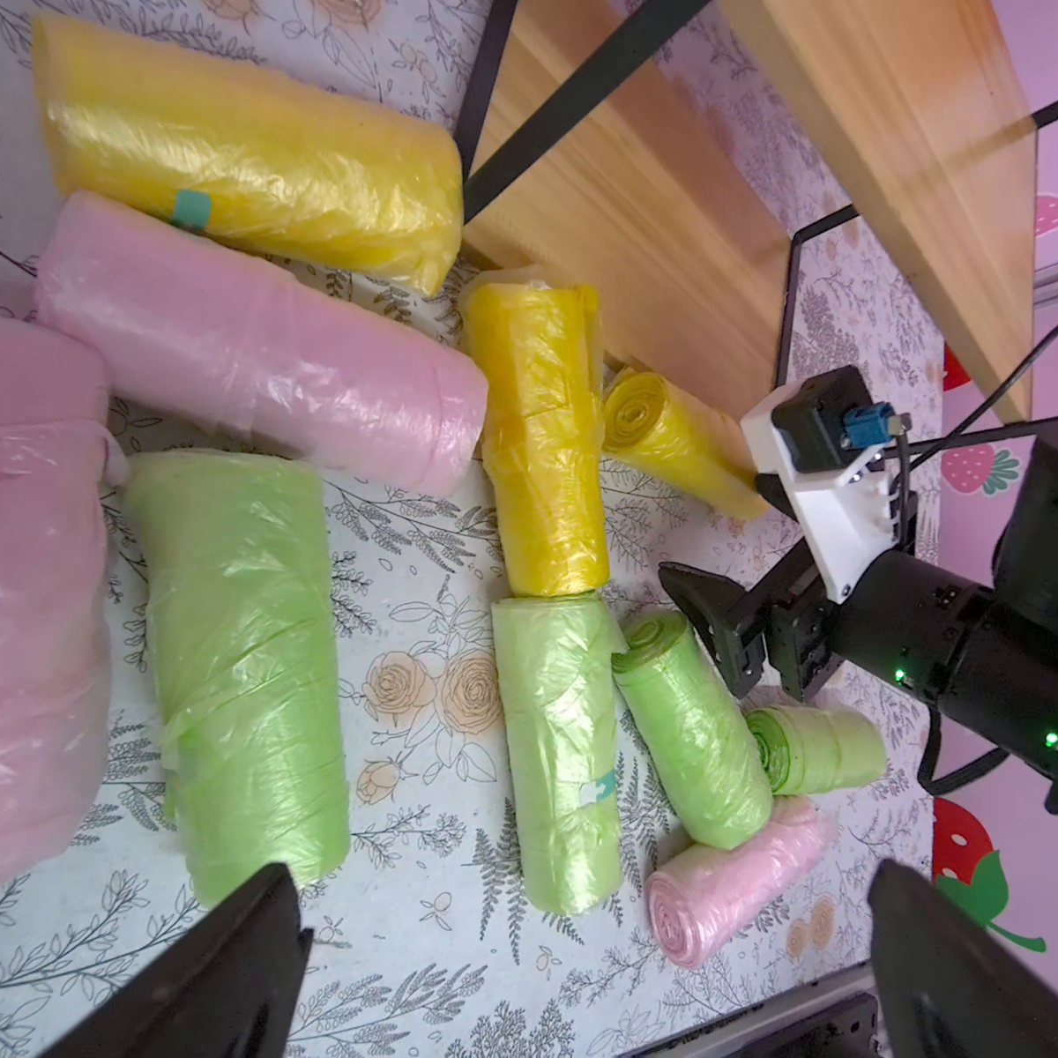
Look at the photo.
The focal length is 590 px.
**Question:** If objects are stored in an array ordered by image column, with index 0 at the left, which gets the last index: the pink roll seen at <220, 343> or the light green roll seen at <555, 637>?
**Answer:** the light green roll

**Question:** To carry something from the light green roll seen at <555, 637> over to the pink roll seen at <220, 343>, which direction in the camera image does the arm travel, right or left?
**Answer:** left

